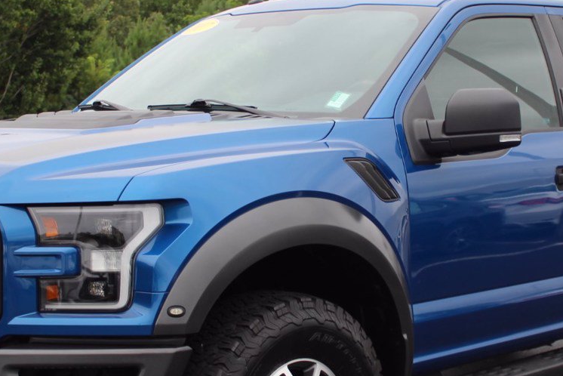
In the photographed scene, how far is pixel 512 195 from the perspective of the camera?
164 inches

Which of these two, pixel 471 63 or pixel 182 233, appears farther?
pixel 471 63

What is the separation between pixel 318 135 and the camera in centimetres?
370

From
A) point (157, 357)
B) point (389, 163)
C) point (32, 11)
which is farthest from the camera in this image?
point (32, 11)

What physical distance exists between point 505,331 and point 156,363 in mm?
1705

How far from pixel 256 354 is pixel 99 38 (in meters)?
32.6

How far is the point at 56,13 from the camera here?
25710mm

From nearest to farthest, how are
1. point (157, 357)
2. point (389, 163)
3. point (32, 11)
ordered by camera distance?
1. point (157, 357)
2. point (389, 163)
3. point (32, 11)

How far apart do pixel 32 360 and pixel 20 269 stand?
0.86ft

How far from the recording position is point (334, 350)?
3526 mm

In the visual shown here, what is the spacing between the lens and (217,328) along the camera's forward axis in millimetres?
3356

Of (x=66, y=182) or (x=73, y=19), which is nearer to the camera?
(x=66, y=182)

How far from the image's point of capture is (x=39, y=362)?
304 cm

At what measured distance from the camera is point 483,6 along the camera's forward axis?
4.52 metres

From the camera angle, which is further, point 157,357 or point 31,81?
point 31,81

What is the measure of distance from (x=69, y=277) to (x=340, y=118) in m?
1.24

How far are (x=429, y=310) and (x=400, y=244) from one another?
32cm

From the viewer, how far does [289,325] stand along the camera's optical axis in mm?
3390

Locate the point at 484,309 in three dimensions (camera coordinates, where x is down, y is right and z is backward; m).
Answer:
(0.47, 0.78, -4.12)

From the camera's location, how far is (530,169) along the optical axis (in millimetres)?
4272

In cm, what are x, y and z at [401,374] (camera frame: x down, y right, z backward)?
(67, 43, -388)

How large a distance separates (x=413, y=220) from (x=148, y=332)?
3.80ft

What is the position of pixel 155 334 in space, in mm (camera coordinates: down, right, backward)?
(422, -362, -3120)
